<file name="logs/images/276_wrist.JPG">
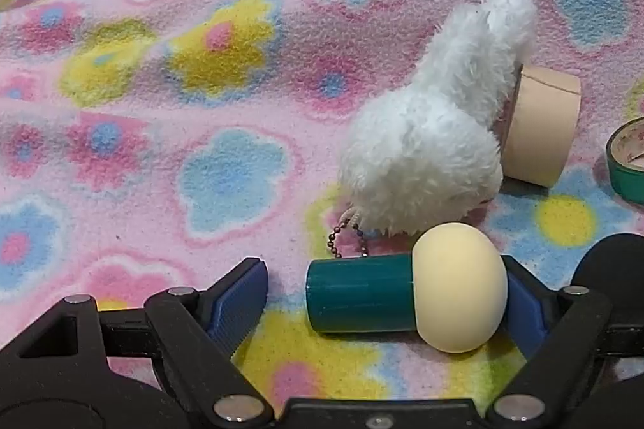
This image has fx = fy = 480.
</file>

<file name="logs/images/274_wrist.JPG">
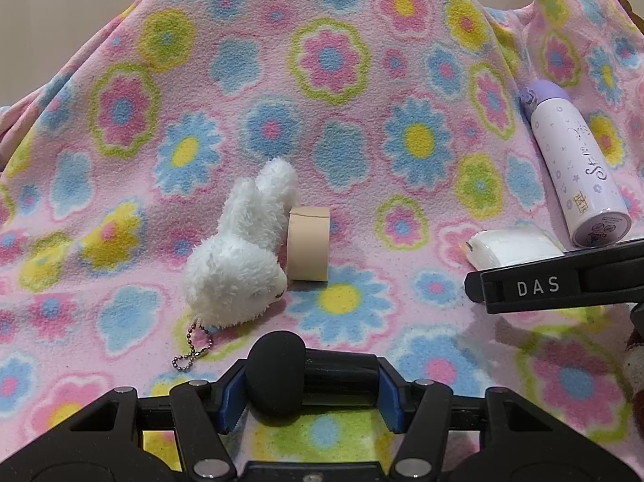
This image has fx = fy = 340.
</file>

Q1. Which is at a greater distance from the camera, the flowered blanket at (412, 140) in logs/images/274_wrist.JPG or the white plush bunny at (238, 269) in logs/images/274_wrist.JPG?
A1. The flowered blanket, I'd say.

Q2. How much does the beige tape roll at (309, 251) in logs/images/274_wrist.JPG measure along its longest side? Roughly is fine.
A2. About 5 cm.

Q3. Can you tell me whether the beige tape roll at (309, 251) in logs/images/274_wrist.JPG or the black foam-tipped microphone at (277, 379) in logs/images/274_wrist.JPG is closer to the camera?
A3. The black foam-tipped microphone is closest.

